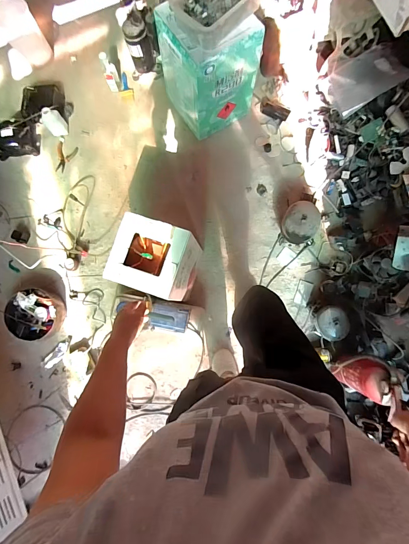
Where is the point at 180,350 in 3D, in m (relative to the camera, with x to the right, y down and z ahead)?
(-0.112, 0.362, 1.395)

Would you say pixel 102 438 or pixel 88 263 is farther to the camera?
pixel 88 263

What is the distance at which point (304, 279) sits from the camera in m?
1.419

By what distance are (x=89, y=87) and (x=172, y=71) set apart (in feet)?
1.907

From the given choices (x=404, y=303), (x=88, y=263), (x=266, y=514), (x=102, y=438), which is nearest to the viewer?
(x=266, y=514)

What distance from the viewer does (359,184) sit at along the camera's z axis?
1401 mm

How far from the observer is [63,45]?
5.738 feet

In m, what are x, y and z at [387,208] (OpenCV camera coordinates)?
(0.830, -0.291, 1.381)

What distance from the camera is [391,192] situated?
51.88 inches

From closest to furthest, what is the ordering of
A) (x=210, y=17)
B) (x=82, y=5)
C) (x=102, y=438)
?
(x=102, y=438)
(x=210, y=17)
(x=82, y=5)

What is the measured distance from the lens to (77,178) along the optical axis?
1.561 meters

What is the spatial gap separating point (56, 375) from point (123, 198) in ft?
2.969

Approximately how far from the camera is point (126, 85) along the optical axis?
1617 mm

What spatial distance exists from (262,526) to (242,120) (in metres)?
1.629

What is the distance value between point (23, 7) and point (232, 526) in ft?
6.810

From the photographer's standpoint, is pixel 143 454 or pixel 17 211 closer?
pixel 143 454

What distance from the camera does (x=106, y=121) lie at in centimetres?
159.0

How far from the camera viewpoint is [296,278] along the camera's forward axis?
4.660 ft

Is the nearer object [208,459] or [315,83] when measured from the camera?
[208,459]

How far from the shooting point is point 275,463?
0.244 m

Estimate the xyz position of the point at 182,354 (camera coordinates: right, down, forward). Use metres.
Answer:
(-0.103, 0.379, 1.392)

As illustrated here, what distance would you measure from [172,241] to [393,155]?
1.009 meters

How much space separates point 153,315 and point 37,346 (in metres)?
0.639
